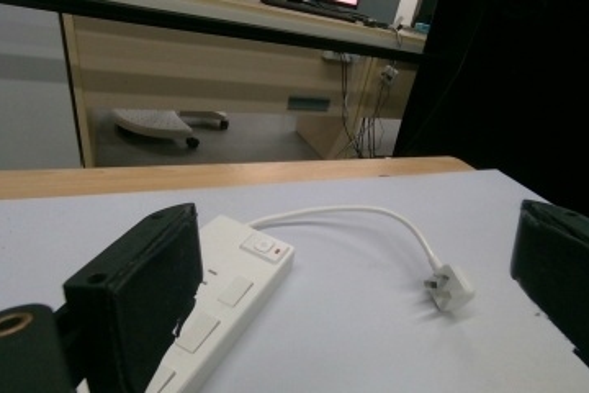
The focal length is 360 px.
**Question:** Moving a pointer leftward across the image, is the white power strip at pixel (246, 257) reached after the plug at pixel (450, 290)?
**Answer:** yes

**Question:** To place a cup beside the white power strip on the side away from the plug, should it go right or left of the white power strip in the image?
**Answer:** left

